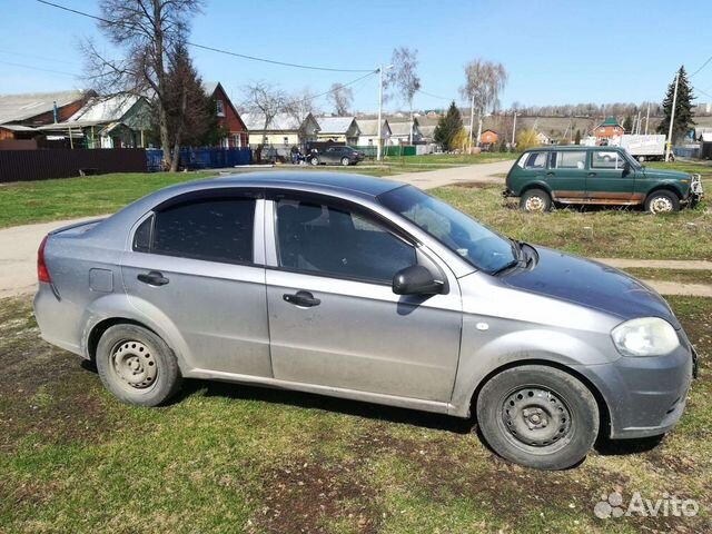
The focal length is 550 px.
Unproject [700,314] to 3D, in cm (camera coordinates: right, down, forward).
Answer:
(371, 51, 588)

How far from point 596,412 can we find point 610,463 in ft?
1.50

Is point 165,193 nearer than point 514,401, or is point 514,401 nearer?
point 514,401

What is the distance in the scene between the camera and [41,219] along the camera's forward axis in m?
13.3

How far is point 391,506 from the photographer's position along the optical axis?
287 cm

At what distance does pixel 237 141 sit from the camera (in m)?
53.5

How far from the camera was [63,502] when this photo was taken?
9.55 ft

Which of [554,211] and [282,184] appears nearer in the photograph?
[282,184]

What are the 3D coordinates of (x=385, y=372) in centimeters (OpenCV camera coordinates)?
(18, 64, 333)

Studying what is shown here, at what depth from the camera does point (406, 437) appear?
139 inches

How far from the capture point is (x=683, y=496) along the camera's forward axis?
293 centimetres

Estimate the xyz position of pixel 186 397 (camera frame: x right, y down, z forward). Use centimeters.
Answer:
(-128, 98, 411)

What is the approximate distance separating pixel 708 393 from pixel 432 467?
231 centimetres

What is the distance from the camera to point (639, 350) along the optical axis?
297 centimetres

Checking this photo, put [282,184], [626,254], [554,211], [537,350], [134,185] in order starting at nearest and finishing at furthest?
1. [537,350]
2. [282,184]
3. [626,254]
4. [554,211]
5. [134,185]

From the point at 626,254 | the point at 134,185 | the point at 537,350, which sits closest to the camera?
the point at 537,350

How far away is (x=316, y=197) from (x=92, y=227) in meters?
1.83

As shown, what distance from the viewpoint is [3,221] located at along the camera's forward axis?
501 inches

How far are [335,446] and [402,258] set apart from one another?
1257 mm

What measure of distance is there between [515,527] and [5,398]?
12.1 ft

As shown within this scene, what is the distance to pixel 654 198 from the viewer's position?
512 inches

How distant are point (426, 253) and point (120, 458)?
7.30 feet

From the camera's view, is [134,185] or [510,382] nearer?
[510,382]
